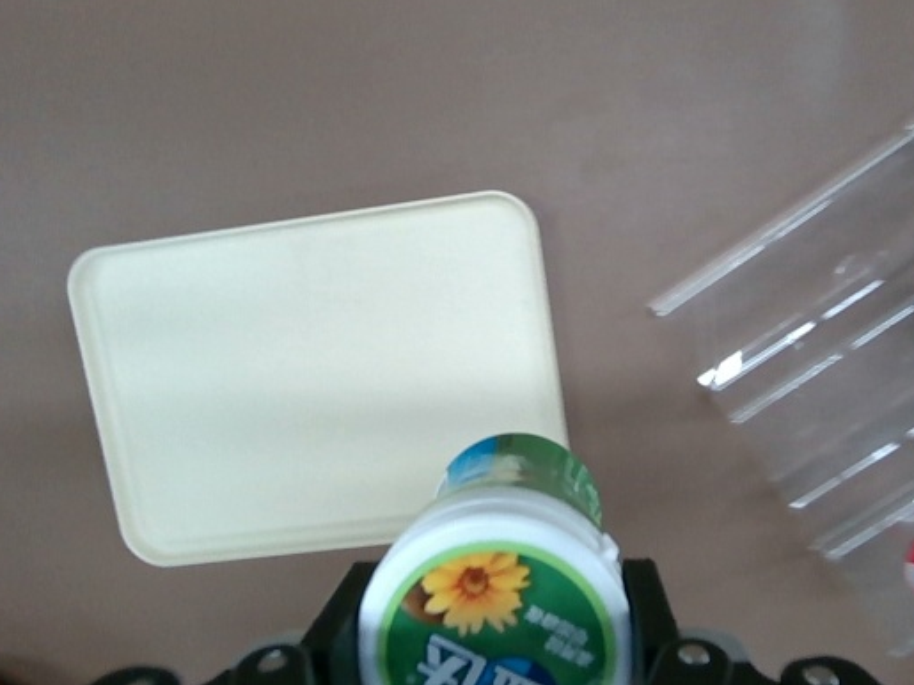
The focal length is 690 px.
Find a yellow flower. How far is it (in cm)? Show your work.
Location: (474, 590)
Edges: (429, 597), (519, 590)
Apparent size = √((519 − 429)² + (597 − 590)²) = 90 px
True size ≈ 1.7 cm
Distance from the camera = focal length × true size ÷ apparent size = 690 × 1.7 ÷ 90 = 13.0 cm
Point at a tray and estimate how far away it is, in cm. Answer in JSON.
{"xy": [311, 377], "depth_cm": 55.4}
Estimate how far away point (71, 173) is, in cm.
54.8
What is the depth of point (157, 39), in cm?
52.9
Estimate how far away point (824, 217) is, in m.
0.514
